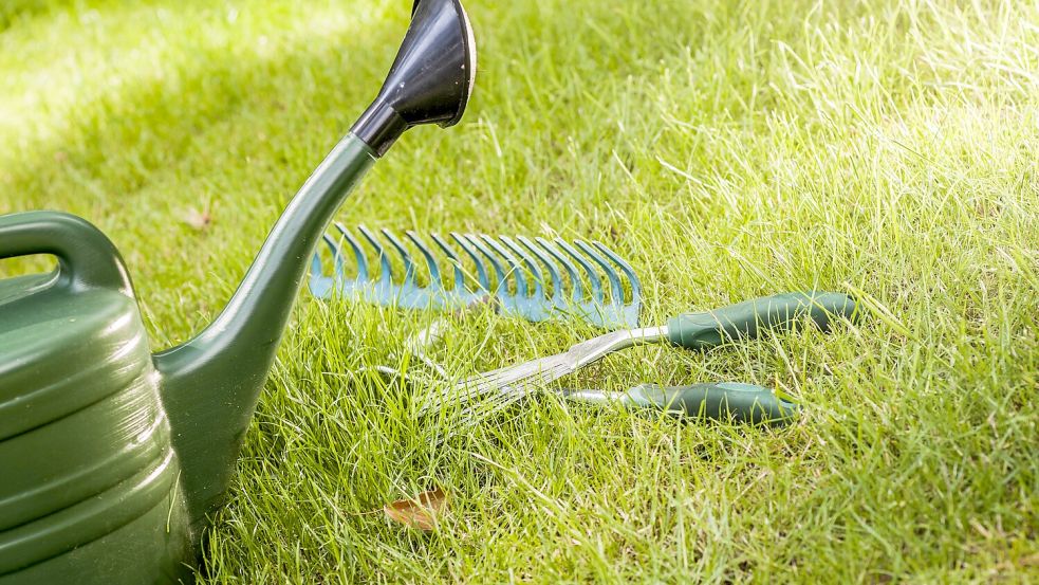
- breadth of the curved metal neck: 4.2 cm
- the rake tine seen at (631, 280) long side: 6.7 cm
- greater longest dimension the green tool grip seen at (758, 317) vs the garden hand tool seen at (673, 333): The garden hand tool
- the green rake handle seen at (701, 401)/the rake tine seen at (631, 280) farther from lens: The rake tine
